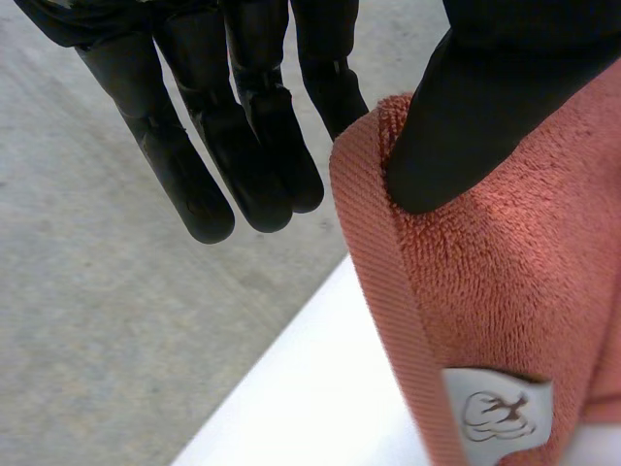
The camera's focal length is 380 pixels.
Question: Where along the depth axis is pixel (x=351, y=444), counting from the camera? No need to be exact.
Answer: about 319 mm

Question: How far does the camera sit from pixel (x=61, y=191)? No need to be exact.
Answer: about 603 mm

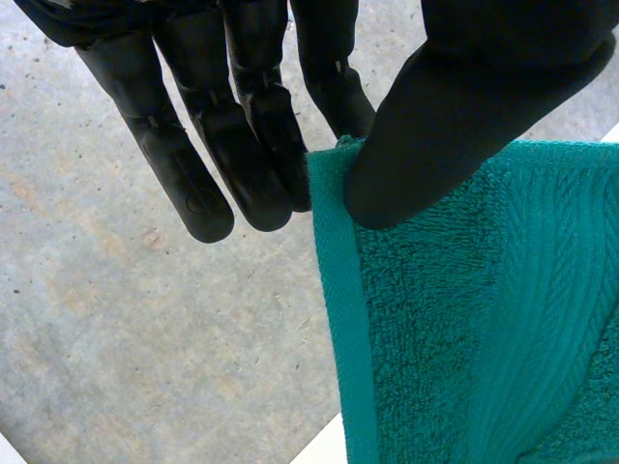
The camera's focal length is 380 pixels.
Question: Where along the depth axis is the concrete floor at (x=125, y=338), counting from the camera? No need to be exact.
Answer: about 571 mm

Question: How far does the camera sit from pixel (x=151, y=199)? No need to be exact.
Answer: about 609 mm

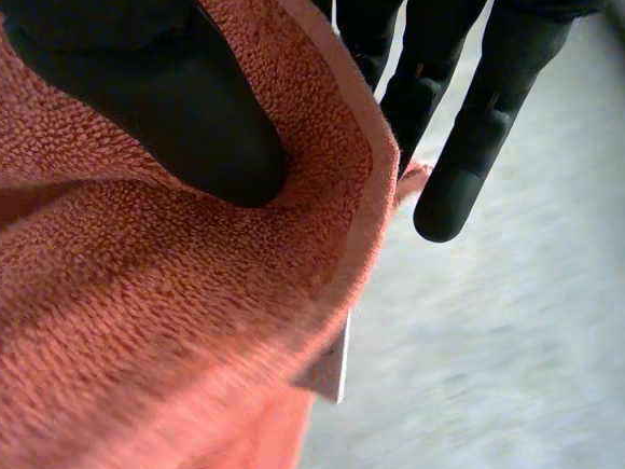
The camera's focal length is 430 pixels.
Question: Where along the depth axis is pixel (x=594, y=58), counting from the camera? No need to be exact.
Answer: about 1059 mm

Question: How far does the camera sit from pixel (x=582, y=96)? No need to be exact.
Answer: about 990 mm

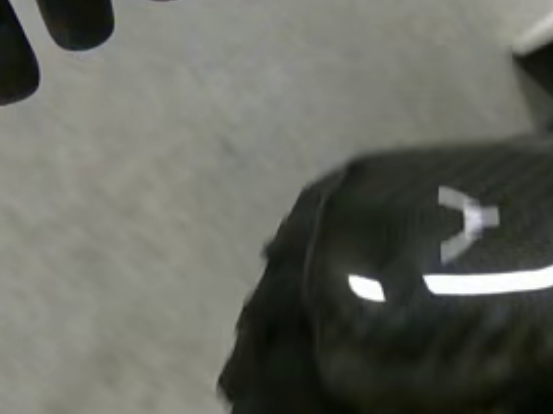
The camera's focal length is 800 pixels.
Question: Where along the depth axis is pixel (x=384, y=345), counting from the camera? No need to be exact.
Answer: about 175 mm

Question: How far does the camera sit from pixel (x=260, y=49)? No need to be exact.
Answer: about 1091 mm

